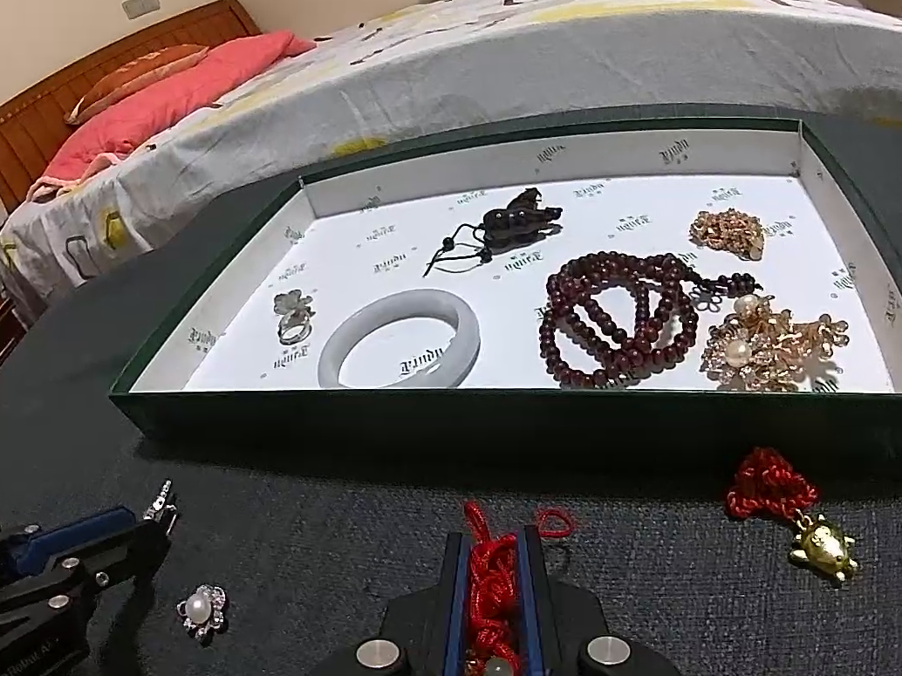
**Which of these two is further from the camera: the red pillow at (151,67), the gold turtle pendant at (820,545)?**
That's the red pillow.

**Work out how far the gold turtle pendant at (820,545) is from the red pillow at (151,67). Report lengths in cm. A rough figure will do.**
About 168 cm, straight-line.

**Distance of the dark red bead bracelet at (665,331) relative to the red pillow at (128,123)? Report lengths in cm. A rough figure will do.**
About 133 cm.

